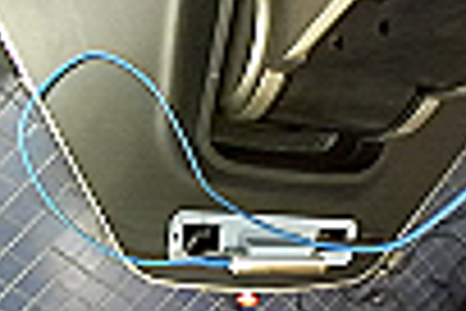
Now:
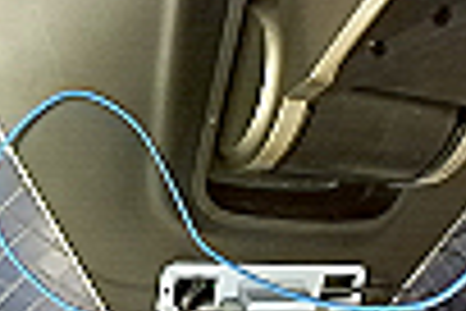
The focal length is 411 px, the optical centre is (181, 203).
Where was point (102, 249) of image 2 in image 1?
[119, 195]
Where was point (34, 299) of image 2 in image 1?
[52, 276]
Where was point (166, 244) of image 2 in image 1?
[175, 194]
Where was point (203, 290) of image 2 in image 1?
[207, 237]
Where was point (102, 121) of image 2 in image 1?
[118, 79]
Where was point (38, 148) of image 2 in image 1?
[64, 102]
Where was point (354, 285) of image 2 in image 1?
[345, 239]
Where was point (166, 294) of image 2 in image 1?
[175, 240]
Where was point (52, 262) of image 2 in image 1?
[67, 243]
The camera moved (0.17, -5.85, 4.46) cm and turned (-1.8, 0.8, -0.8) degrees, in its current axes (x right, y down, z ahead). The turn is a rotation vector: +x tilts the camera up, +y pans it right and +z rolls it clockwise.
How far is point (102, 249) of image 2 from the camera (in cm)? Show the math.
Same point in image 1: (119, 195)
Lens distortion: small
With the camera's turn undone = (119, 195) rotated by (1.8, -0.8, 0.8) degrees = (113, 181)
Parallax in y = 181 − 249 = -68 px
Pixels from centre = 181 − 203 = -22 px
Depth = (focal length × move down − pixels from centre × move ahead) ÷ parallax = (411 × (-5.85) − (-22) × 4.46) ÷ (-68) = (-2404.35 − (-98.12)) ÷ (-68) = -2306.23 ÷ (-68) = 33.9 cm
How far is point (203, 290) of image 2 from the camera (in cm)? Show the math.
Same point in image 1: (207, 237)
Lens distortion: small
With the camera's turn undone = (207, 237) rotated by (1.8, -0.8, 0.8) degrees = (201, 224)
Parallax in y = 224 − 290 = -66 px
Pixels from centre = 224 − 203 = 21 px
Depth = (focal length × move down − pixels from centre × move ahead) ÷ parallax = (411 × (-5.85) − 21 × 4.46) ÷ (-66) = (-2404.35 − 93.66) ÷ (-66) = -2498.01 ÷ (-66) = 37.8 cm
